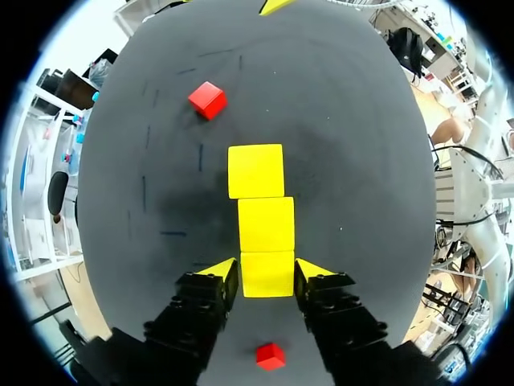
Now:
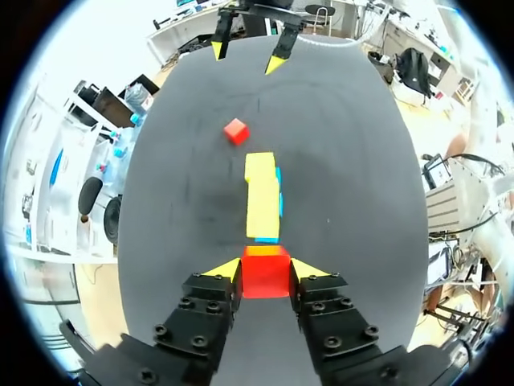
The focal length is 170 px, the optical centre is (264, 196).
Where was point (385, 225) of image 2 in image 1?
[397, 227]
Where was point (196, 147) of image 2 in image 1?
[153, 125]
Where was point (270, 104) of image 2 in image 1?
[256, 63]
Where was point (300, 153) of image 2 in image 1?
[301, 132]
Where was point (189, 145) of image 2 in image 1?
[144, 123]
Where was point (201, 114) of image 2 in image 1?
[161, 80]
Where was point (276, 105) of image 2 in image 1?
[265, 65]
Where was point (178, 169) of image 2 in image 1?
[132, 158]
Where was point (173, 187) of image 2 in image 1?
[127, 185]
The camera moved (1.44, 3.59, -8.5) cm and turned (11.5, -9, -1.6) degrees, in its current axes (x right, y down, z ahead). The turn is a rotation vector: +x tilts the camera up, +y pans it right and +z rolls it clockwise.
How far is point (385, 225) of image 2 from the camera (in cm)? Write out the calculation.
Same point in image 1: (397, 227)
Lens distortion: too large to triangulate
Estimated depth ≈ 22.7 cm
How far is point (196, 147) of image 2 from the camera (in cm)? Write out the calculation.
Same point in image 1: (153, 125)
Lens distortion: too large to triangulate
Estimated depth ≈ 30.9 cm
